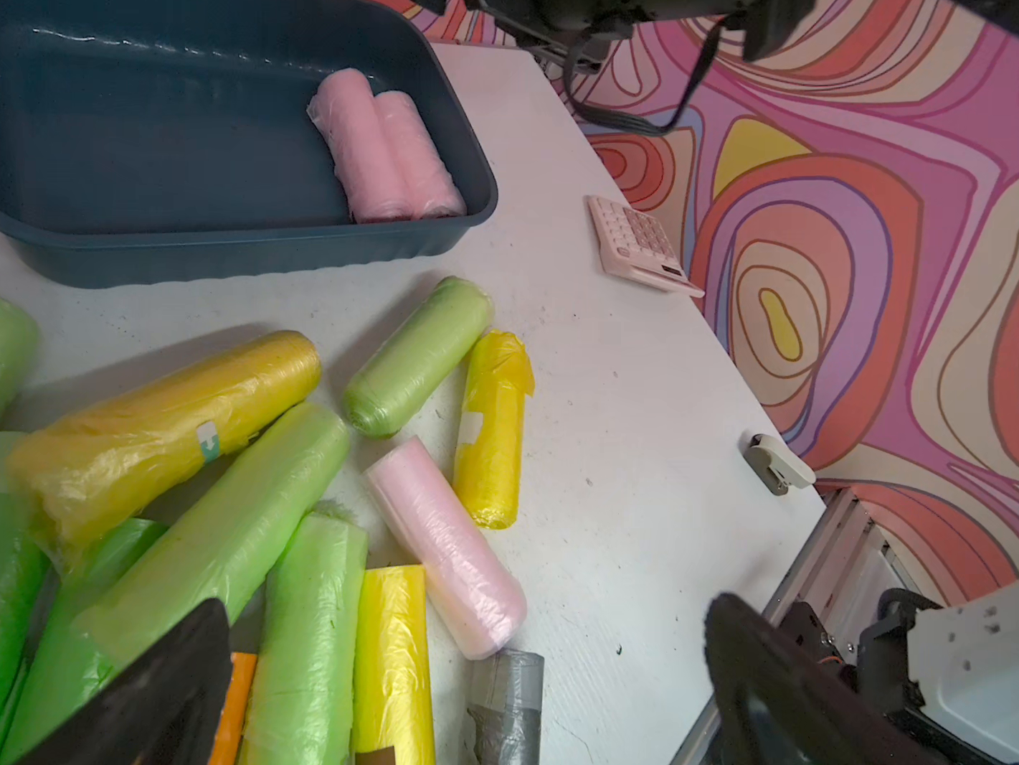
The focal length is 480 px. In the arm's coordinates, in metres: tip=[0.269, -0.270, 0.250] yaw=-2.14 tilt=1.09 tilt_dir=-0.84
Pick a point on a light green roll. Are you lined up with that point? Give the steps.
Light green roll: pixel (214, 557)
Going straight down, the gripper lands at: (283, 655)
Error right in the picture ≈ -0.043 m
Error up in the picture ≈ 0.037 m
Picture right, in the arm's axes = (cos(yaw), sin(yaw)) = (cos(-2.14), sin(-2.14)) = (-0.539, -0.842)
Picture up, in the arm's axes = (-sin(yaw), cos(yaw)) = (0.842, -0.539)
Move = error right * picture right + error up * picture up = -0.043 * (-0.539, -0.842) + 0.037 * (0.842, -0.539) = (0.054, 0.016) m
New position = tip + move = (0.269, -0.270) + (0.054, 0.016) = (0.323, -0.254) m
Length of the move = sqrt(0.054^2 + 0.016^2) = 0.056 m
Lined up (within 0.02 m)? 0.056 >= 0.02, so no
